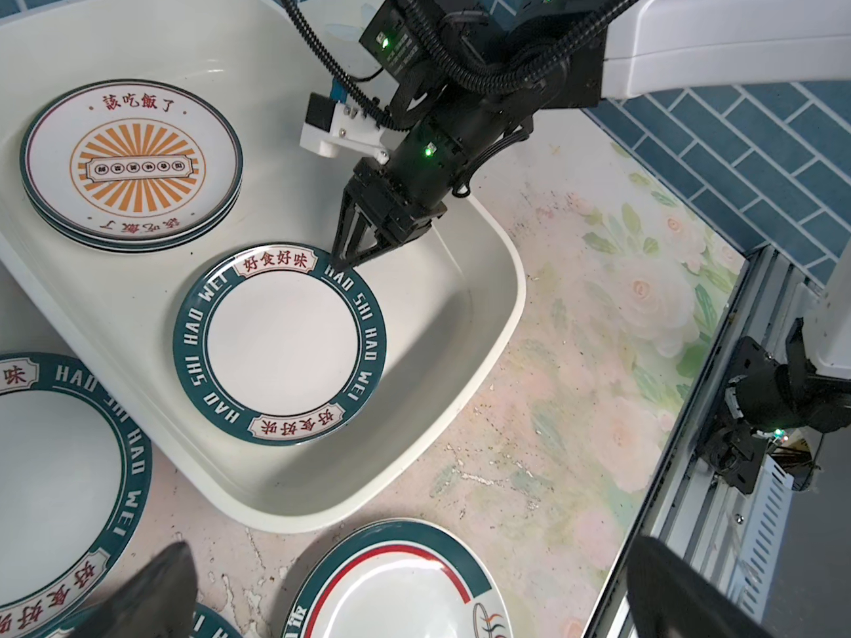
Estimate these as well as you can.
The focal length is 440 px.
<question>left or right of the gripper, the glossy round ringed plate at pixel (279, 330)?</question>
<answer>left</answer>
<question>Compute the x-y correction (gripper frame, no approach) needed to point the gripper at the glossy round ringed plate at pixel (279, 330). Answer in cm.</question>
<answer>The alignment correction needed for the glossy round ringed plate at pixel (279, 330) in the end effector's frame is 11 cm left and 11 cm down.</answer>
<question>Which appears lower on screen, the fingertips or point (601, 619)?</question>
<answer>In the photo, point (601, 619) appears lower than the fingertips.</answer>
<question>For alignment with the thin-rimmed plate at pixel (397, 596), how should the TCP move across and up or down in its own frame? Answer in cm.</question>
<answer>To line the gripper up with the thin-rimmed plate at pixel (397, 596) in its own frame, it should move 1 cm left and 27 cm down.</answer>
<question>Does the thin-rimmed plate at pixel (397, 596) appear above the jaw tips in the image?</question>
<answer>No.</answer>
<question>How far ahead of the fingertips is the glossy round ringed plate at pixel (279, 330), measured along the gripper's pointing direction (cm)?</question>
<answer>29 cm forward.</answer>
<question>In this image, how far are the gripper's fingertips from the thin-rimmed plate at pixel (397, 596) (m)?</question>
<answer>The fingertips are 0.31 m from the thin-rimmed plate at pixel (397, 596).</answer>
